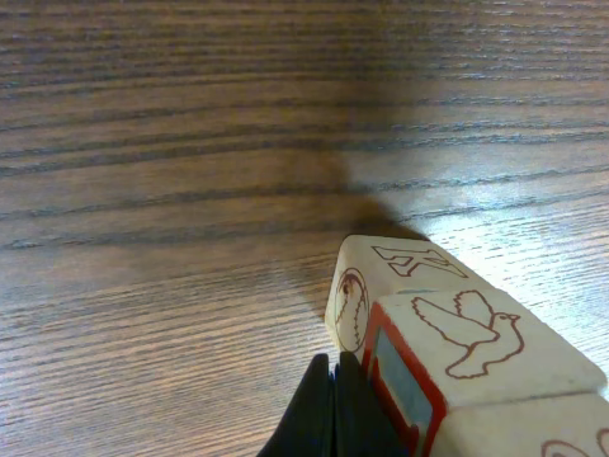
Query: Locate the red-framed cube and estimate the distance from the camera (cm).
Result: [440, 368], 6.1 cm
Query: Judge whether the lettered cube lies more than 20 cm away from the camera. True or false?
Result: false
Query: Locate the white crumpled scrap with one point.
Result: I can't tell, because I don't see any white crumpled scrap.
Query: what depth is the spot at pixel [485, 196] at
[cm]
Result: I'd estimate 11.9 cm.
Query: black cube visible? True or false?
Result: false
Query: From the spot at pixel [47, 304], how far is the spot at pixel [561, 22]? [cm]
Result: approx 14.8 cm
